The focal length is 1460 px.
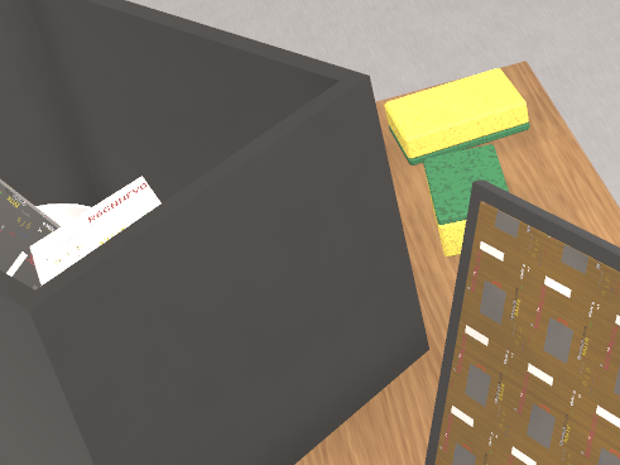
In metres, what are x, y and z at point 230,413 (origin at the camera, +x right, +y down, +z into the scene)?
(-0.049, 0.111, 0.890)

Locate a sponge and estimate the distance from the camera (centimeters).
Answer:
(456, 115), 120.2 centimeters

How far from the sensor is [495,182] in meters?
1.094

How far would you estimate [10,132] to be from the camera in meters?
1.163

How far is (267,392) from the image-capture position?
2.977 feet

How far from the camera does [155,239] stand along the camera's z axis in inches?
31.79

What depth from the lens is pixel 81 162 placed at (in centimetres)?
122.0

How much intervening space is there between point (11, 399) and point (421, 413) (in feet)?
0.875

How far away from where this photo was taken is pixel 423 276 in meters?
1.080

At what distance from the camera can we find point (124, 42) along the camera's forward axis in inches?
41.80

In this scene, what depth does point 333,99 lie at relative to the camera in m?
0.874

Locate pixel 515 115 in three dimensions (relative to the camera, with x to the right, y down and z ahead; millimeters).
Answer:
(169, -96, 1200)

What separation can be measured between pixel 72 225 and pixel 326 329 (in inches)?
6.82

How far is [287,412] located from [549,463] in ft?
0.648
